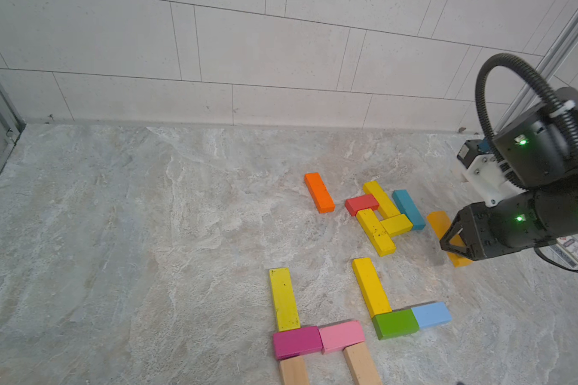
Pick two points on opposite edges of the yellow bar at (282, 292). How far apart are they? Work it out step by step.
Physical size ≈ 8.2 cm
Edge pixels: (278, 268), (289, 329)
Size in the image = sqrt((289 - 278)^2 + (329 - 268)^2) = 62 px
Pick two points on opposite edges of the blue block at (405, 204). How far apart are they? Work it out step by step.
Physical size ≈ 8.9 cm
Edge pixels: (396, 190), (421, 229)
Size in the image = sqrt((421 - 396)^2 + (229 - 190)^2) = 46 px
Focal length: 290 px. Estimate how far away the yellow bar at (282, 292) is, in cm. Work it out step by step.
Distance from the camera = focal length * physical size / size in the image = 290 * 8.2 / 62 = 38.4 cm
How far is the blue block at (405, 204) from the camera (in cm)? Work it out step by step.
Distance from the camera = focal length * physical size / size in the image = 290 * 8.9 / 46 = 56.1 cm
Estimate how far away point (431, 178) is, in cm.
64.8
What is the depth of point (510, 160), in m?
0.298
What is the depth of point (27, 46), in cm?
45.4
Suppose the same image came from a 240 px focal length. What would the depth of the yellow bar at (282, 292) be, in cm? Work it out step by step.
Distance from the camera = focal length * physical size / size in the image = 240 * 8.2 / 62 = 31.7 cm
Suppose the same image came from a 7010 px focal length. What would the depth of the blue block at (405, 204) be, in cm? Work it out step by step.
Distance from the camera = focal length * physical size / size in the image = 7010 * 8.9 / 46 = 1356.3 cm
